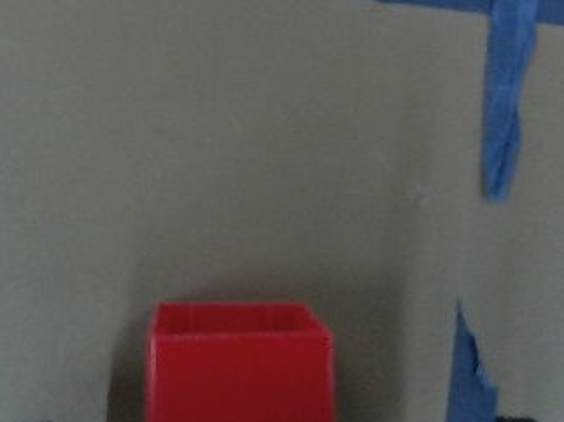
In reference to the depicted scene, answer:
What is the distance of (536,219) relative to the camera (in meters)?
0.174

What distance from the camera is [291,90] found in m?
0.167

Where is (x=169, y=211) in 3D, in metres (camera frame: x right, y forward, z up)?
(-0.023, 0.165, 0.000)

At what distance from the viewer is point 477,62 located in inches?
6.73

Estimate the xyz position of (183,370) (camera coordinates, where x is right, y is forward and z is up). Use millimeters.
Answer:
(-16, 135, -26)

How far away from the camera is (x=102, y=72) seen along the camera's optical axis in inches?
6.40

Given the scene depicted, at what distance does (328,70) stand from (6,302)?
0.081m

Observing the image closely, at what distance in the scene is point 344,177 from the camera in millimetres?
169

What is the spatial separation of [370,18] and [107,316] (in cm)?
8.2

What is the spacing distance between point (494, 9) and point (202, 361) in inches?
3.75

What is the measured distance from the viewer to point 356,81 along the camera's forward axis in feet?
0.553

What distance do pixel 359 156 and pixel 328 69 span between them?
0.063 feet

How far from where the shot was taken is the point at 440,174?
0.561 ft

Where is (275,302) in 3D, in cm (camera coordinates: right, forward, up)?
(-0.1, 16.9, -1.9)

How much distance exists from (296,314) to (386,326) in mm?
22

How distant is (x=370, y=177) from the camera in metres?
0.170

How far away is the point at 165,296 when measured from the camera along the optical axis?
6.55 inches
